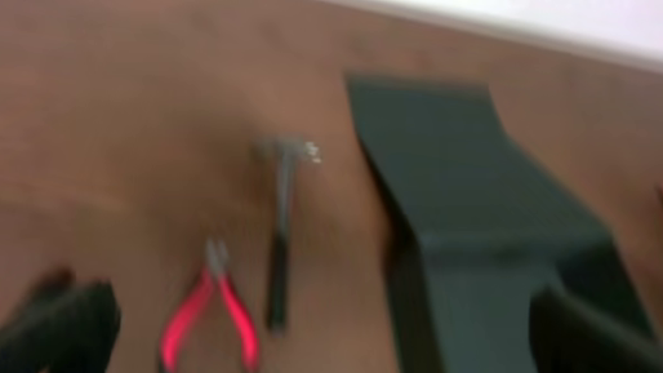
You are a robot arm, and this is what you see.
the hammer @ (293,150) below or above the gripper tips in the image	Above
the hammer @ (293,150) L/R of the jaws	Left
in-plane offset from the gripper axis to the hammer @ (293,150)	Left: 1 inch and down: 4 inches
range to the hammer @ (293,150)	17 inches
